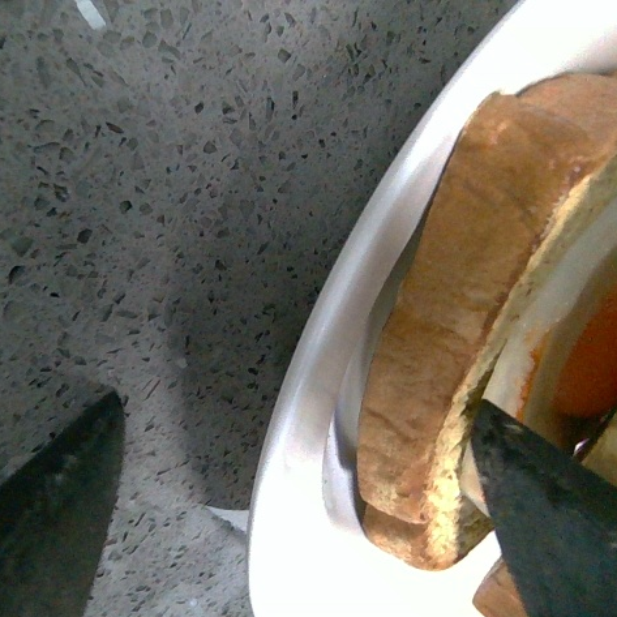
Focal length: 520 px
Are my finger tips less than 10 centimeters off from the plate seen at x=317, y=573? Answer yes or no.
Yes
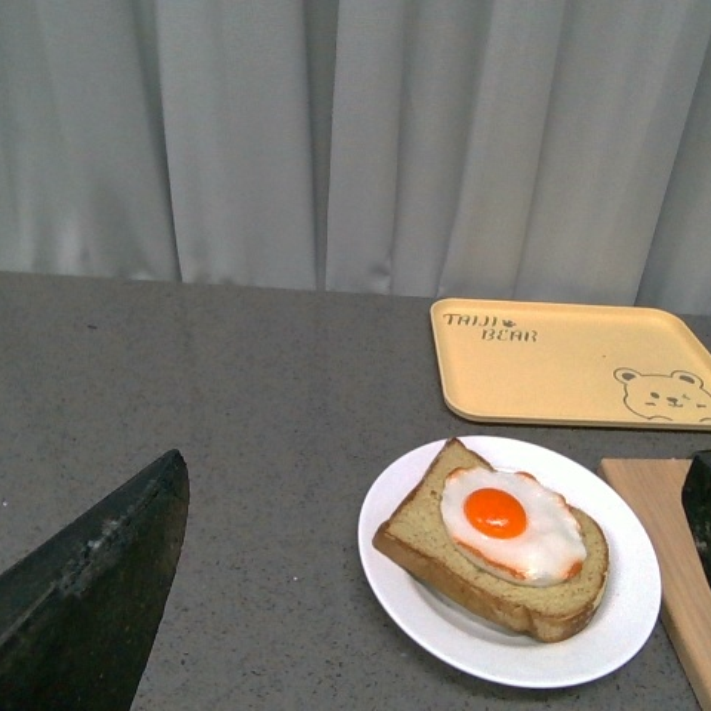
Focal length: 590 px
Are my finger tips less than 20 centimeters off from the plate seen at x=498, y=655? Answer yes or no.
No
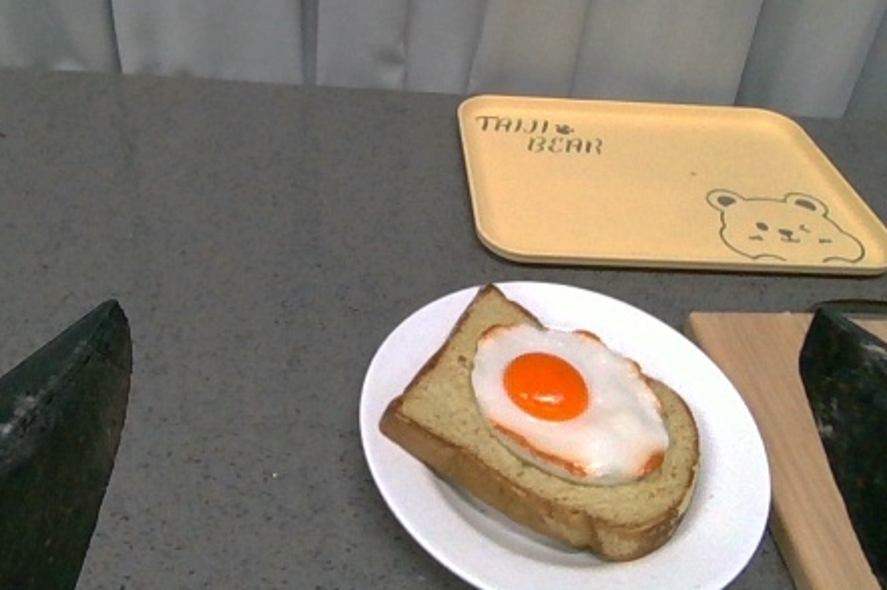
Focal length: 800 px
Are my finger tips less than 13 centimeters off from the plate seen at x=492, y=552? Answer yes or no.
No
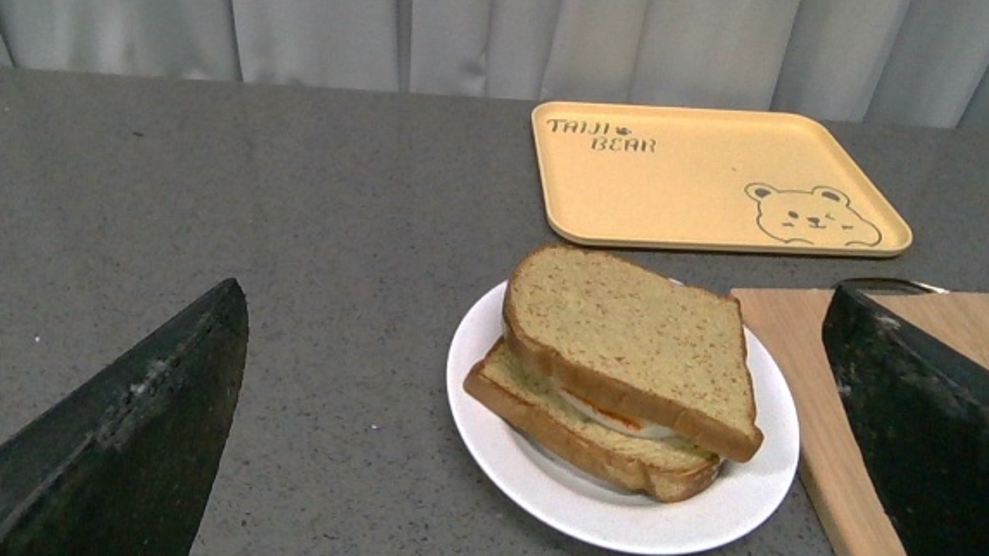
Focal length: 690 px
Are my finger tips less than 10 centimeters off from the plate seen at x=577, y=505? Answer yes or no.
No
